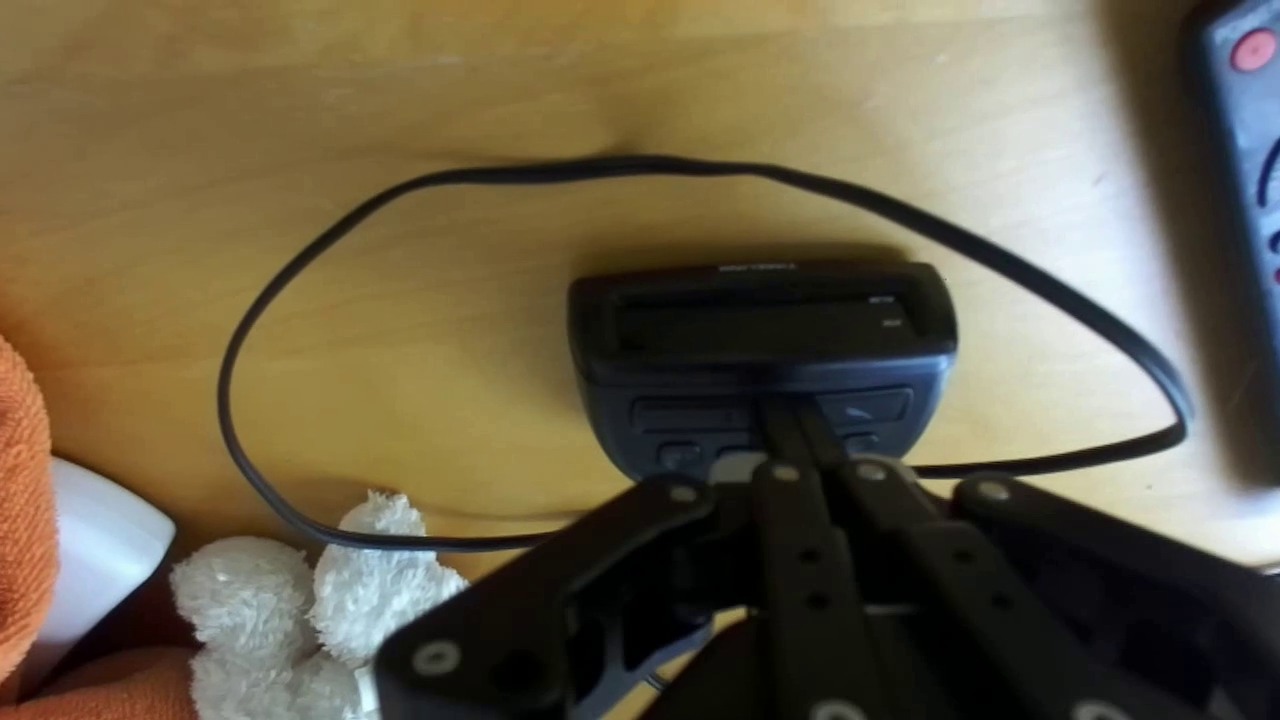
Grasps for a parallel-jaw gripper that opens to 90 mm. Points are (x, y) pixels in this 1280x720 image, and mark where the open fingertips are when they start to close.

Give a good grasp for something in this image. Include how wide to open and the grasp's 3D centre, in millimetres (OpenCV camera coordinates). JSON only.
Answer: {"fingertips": [[335, 155], [399, 246]], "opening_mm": 26, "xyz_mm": [-70, -40, 184]}

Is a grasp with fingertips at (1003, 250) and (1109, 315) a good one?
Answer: No

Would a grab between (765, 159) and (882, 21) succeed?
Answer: No

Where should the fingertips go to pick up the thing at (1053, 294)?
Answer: [[964, 310], [1080, 202]]

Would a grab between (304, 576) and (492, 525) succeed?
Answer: No

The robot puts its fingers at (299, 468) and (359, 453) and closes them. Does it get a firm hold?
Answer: Yes

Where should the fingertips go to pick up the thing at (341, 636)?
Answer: [[282, 465], [358, 439]]

